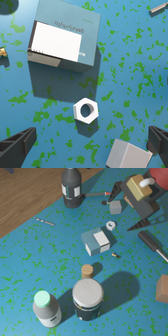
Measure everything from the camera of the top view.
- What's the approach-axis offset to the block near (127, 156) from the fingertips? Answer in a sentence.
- Counting only the direction the gripper points, the block near (127, 156) is ahead of the jaw tips by 0.020 metres.
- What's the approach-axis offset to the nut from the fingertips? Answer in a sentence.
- Counting only the direction the gripper points, the nut is ahead of the jaw tips by 0.046 metres.
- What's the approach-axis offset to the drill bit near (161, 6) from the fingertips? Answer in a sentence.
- Counting only the direction the gripper points, the drill bit near (161, 6) is ahead of the jaw tips by 0.142 metres.
